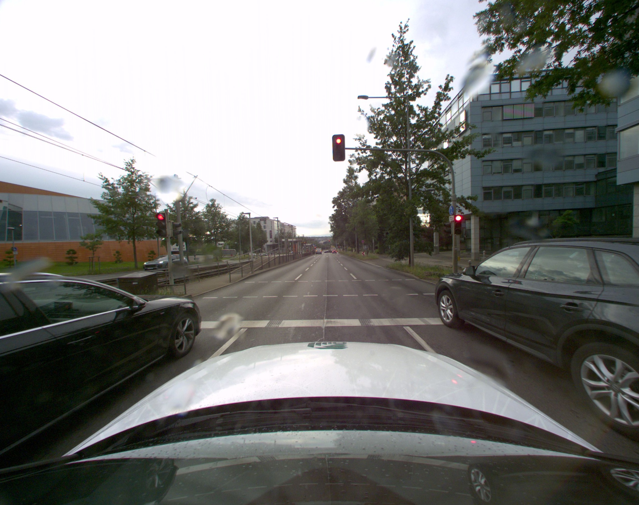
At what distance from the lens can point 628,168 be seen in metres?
14.6

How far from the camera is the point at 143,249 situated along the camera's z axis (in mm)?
46986

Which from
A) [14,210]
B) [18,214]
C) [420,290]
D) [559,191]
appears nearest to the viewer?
[420,290]

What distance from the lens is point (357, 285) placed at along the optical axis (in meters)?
10.5

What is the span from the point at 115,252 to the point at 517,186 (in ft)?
212

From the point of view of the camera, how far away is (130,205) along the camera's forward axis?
29.7m

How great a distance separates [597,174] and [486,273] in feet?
139

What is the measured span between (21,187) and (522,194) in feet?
290

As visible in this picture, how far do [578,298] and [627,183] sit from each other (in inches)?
849

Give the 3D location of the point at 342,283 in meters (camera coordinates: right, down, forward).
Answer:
(0.87, 1.50, 11.23)

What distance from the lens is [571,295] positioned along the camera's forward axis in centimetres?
232

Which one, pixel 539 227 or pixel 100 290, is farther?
pixel 539 227

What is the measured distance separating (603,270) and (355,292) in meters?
6.74

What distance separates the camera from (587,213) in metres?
34.5

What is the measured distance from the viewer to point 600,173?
29787 millimetres

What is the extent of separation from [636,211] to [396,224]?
14140 mm

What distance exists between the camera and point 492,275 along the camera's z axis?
3.66 meters

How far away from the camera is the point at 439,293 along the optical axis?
5.11 m

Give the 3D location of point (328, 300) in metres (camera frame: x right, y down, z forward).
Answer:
(0.14, 1.51, 7.41)

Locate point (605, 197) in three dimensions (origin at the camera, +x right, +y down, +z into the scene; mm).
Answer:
(34521, -6442, 29343)

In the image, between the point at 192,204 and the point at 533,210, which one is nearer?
the point at 533,210

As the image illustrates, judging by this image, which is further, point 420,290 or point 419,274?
point 419,274

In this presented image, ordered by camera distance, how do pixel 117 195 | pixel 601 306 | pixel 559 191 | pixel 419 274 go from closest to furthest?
pixel 601 306 < pixel 419 274 < pixel 117 195 < pixel 559 191
